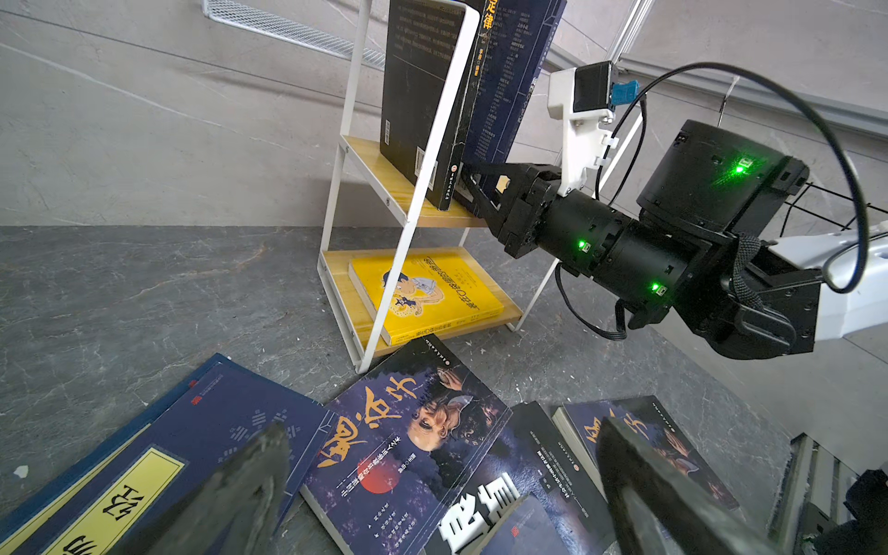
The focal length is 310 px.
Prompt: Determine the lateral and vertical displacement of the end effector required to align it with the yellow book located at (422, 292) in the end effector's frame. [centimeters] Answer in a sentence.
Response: It's 3.0 centimeters to the left and 15.4 centimeters down.

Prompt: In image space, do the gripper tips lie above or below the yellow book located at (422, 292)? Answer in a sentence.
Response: The gripper tips appear below the yellow book located at (422, 292) in the image.

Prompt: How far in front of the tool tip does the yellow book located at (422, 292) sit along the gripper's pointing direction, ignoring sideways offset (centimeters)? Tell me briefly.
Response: About 33.4 centimeters along the axis.

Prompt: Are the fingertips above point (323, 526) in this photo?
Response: Yes.

